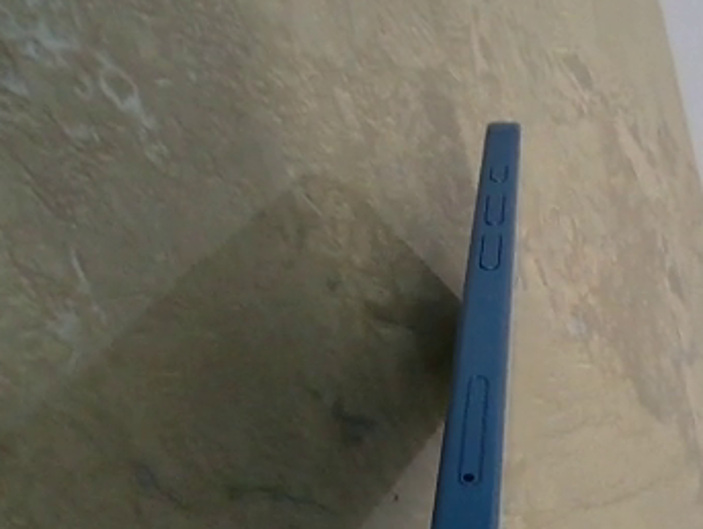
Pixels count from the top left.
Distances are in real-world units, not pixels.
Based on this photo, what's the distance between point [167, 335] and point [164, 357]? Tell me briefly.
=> roughly 0.4 cm
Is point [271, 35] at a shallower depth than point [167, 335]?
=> no
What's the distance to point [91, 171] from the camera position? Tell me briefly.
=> Around 13.3 cm.
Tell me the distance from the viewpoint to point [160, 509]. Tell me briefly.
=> Roughly 13.1 cm from the viewpoint.
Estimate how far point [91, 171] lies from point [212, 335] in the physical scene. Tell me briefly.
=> About 3.3 cm apart.
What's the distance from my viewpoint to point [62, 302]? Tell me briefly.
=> Roughly 12.5 cm.
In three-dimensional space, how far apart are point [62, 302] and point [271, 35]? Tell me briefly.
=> Somewhere around 7.2 cm.
